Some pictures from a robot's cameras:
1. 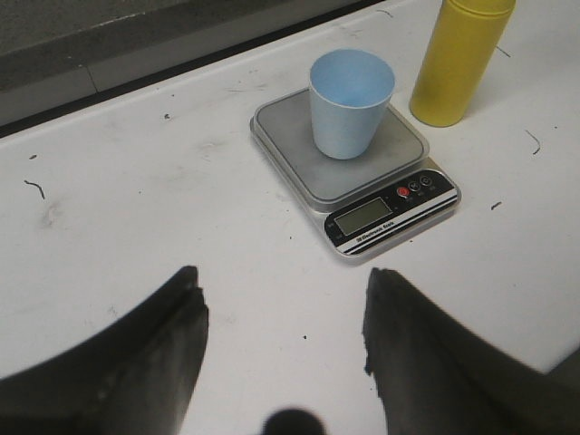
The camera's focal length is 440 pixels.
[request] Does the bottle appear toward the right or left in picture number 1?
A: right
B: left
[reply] A
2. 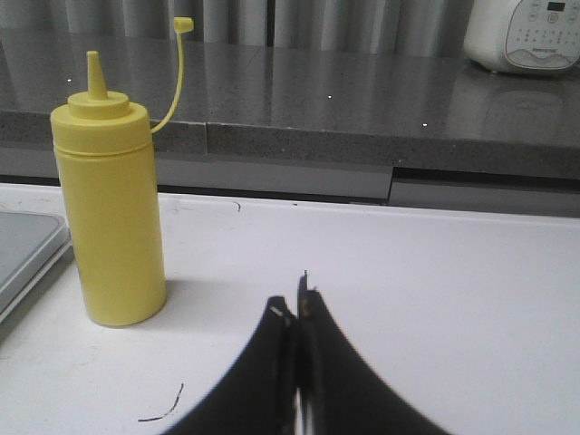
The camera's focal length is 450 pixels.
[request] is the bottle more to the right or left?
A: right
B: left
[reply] B
